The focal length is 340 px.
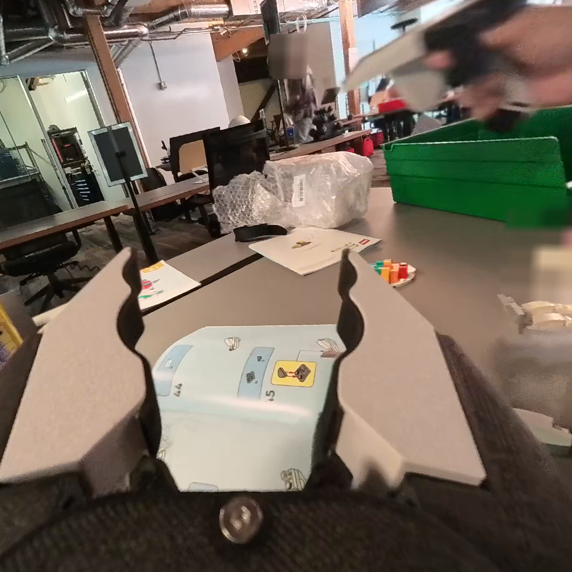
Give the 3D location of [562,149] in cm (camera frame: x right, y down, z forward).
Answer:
(40.5, -20.4, 57.2)

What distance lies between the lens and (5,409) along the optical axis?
0.207 feet

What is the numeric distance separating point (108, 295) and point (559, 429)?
0.227 m

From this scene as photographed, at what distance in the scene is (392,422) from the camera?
0.234ft

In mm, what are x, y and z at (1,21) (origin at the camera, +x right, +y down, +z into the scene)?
(-3123, -2885, 3379)

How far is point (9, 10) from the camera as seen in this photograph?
12.322 feet

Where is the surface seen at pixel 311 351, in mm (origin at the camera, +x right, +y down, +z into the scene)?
(16, 50, 268)

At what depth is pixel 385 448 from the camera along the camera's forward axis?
0.067m

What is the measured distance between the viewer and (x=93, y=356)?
76mm

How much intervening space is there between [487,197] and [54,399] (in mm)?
531

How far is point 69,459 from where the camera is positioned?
57 mm

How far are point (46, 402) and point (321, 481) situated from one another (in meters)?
0.138

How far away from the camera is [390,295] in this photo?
0.109m

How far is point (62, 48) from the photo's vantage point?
4505 mm

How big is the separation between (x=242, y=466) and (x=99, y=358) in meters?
0.136

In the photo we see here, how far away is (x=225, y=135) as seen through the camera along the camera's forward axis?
199.5 centimetres
